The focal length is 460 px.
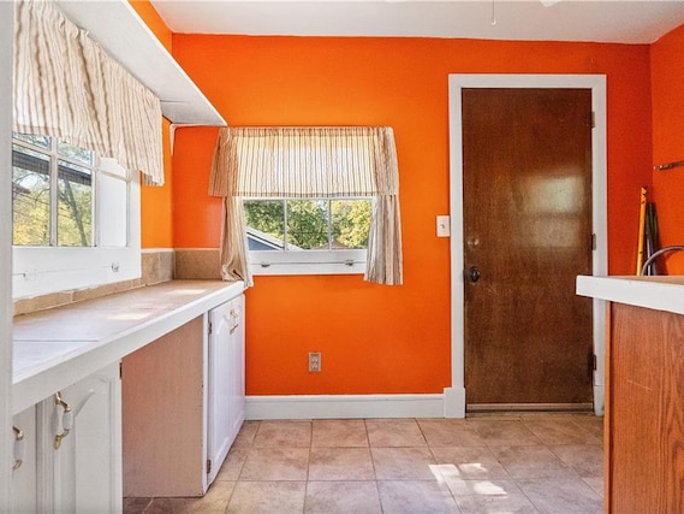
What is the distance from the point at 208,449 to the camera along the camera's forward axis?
6.60 ft

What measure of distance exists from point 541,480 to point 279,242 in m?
1.95

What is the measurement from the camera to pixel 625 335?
1.09 meters

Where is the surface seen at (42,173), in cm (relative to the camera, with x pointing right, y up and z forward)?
(-108, 30, 164)

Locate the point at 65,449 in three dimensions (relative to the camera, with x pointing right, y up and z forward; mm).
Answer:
(-614, -427, 1007)

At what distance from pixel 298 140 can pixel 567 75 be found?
1818 millimetres

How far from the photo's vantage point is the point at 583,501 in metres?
1.97

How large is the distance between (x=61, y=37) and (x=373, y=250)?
189 centimetres

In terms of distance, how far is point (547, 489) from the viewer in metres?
2.07

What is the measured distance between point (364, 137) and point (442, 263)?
3.12ft

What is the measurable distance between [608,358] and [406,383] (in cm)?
191

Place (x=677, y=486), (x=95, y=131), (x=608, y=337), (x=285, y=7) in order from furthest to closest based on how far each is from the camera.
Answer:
(x=285, y=7), (x=95, y=131), (x=608, y=337), (x=677, y=486)

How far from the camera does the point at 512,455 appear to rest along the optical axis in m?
2.41

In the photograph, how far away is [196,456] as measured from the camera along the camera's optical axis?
6.37ft

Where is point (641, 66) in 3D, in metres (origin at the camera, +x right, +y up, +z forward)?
(1.99, 1.26, 3.05)

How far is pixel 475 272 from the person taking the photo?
298 cm

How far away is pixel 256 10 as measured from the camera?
263 centimetres

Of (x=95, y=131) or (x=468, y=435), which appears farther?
(x=468, y=435)

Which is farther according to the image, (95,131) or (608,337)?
(95,131)

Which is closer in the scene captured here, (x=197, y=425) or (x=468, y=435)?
(x=197, y=425)

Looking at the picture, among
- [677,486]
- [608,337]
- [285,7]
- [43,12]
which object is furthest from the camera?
[285,7]

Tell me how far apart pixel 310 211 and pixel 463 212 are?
1.00m

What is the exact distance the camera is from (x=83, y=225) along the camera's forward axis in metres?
1.95
